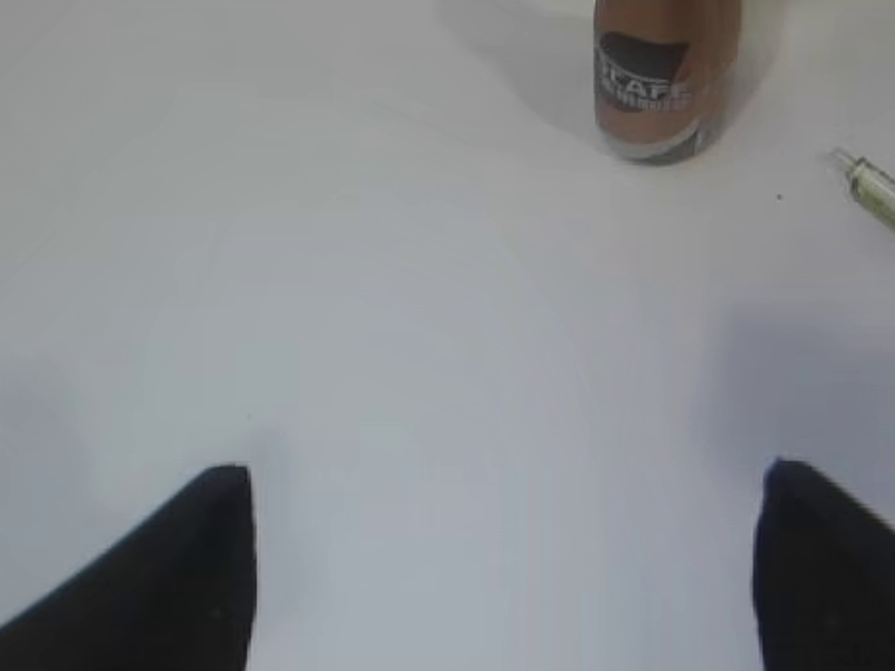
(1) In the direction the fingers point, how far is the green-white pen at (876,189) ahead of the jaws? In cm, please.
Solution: 29.5 centimetres.
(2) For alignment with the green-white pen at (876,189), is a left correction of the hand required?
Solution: No.
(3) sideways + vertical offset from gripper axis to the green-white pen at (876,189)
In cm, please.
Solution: Right by 16.1 centimetres / down by 3.8 centimetres.
